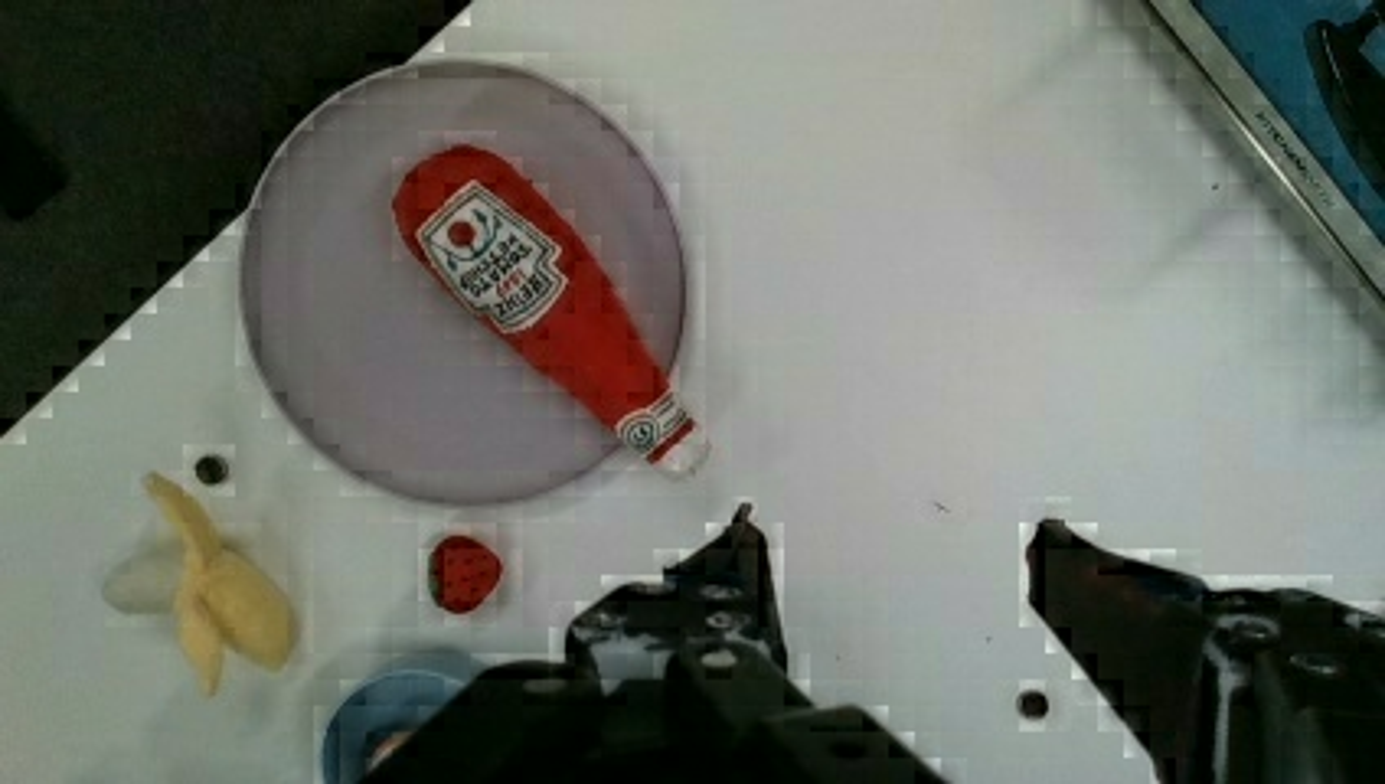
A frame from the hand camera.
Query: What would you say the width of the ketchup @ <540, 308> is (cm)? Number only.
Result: 6.1
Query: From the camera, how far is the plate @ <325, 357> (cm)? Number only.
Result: 56.2
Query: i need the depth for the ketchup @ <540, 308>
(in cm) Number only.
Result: 52.9
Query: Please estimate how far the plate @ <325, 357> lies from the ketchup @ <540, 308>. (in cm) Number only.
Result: 13.2
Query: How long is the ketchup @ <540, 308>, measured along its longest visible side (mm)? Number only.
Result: 217
